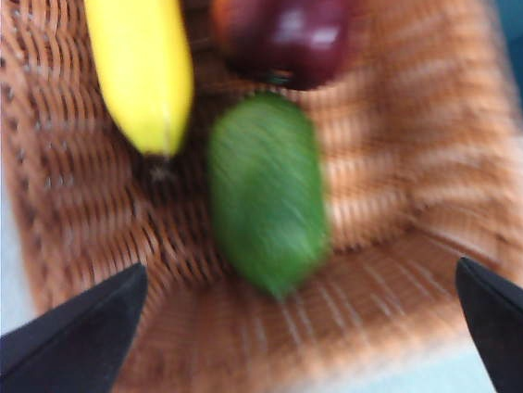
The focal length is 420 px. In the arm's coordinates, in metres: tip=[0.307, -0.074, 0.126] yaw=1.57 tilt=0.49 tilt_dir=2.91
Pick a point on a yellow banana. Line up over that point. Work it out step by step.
Yellow banana: pixel (139, 42)
Spot straight below the gripper: (293, 259)
Error right in the image ≈ -0.062 m
Error up in the image ≈ 0.088 m
Image right, in the arm's axes = (cos(yaw), sin(yaw)) = (cos(1.57), sin(1.57)) = (0.001, 1.000)
Image up, in the arm's axes = (-sin(yaw), cos(yaw)) = (-1.000, 0.001)
Move = error right * image right + error up * image up = -0.062 * (0.001, 1.000) + 0.088 * (-1.000, 0.001) = (-0.088, -0.062) m
Goal = tip + move = (0.307, -0.074) + (-0.088, -0.062) = (0.219, -0.136) m
Distance to move = sqrt((-0.088)^2 + (-0.062)^2) = 0.108 m
Lined up before moving (within 0.02 m)? 0.108 >= 0.02, so no
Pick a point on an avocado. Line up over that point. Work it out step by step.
Avocado: pixel (267, 193)
Spot straight below the gripper: (293, 259)
Error right in the image ≈ -0.010 m
Error up in the image ≈ 0.025 m
Image right, in the arm's axes = (cos(yaw), sin(yaw)) = (cos(1.57), sin(1.57)) = (0.001, 1.000)
Image up, in the arm's axes = (-sin(yaw), cos(yaw)) = (-1.000, 0.001)
Move = error right * image right + error up * image up = -0.010 * (0.001, 1.000) + 0.025 * (-1.000, 0.001) = (-0.025, -0.010) m
Goal = tip + move = (0.307, -0.074) + (-0.025, -0.010) = (0.282, -0.084) m
Distance to move = sqrt((-0.025)^2 + (-0.010)^2) = 0.027 m
Lined up before moving (within 0.02 m)? 0.027 >= 0.02, so no
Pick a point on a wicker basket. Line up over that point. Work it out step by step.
Wicker basket: pixel (417, 134)
Spot straight below the gripper: (293, 259)
Error right in the image ≈ 0.063 m
Error up in the image ≈ 0.056 m
Image right, in the arm's axes = (cos(yaw), sin(yaw)) = (cos(1.57), sin(1.57)) = (0.001, 1.000)
Image up, in the arm's axes = (-sin(yaw), cos(yaw)) = (-1.000, 0.001)
Move = error right * image right + error up * image up = 0.063 * (0.001, 1.000) + 0.056 * (-1.000, 0.001) = (-0.056, 0.063) m
Goal = tip + move = (0.307, -0.074) + (-0.056, 0.063) = (0.251, -0.011) m
Distance to move = sqrt((-0.056)^2 + 0.063^2) = 0.084 m
Lined up before moving (within 0.02 m)? 0.084 >= 0.02, so no
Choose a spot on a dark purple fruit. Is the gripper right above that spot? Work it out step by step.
Dark purple fruit: pixel (282, 13)
Spot straight below the gripper: (293, 259)
Error right in the image ≈ -0.005 m
Error up in the image ≈ 0.095 m
Image right, in the arm's axes = (cos(yaw), sin(yaw)) = (cos(1.57), sin(1.57)) = (0.001, 1.000)
Image up, in the arm's axes = (-sin(yaw), cos(yaw)) = (-1.000, 0.001)
Move = error right * image right + error up * image up = -0.005 * (0.001, 1.000) + 0.095 * (-1.000, 0.001) = (-0.095, -0.005) m
Goal = tip + move = (0.307, -0.074) + (-0.095, -0.005) = (0.212, -0.079) m
Distance to move = sqrt((-0.095)^2 + (-0.005)^2) = 0.095 m
Lined up (within 0.02 m)? 0.095 >= 0.02, so no
